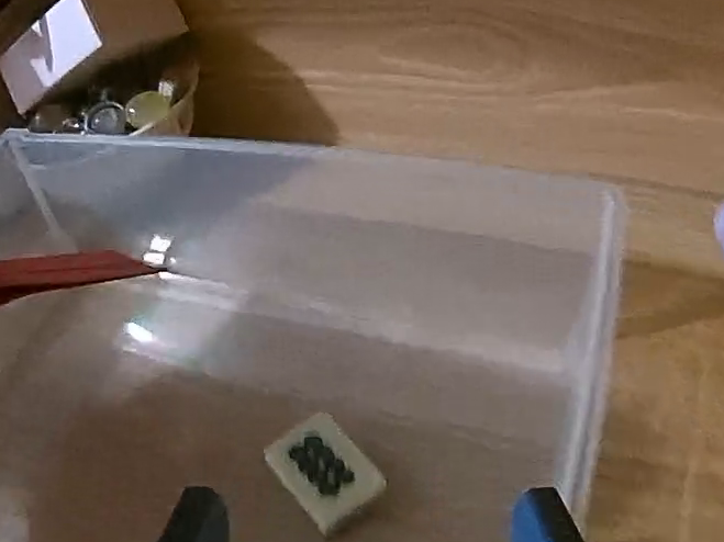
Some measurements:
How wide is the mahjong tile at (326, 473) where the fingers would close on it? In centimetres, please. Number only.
2.5

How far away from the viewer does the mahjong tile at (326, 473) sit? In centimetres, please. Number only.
20.2

